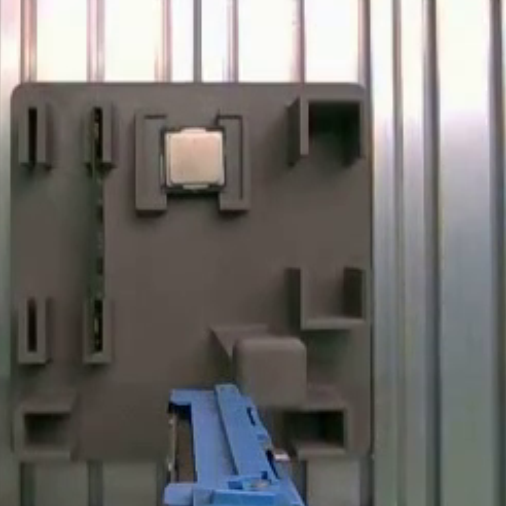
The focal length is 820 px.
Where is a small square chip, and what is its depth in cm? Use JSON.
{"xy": [192, 159], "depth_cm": 45.7}
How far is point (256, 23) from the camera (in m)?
0.480
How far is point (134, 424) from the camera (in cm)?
46.4
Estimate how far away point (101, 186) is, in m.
0.463
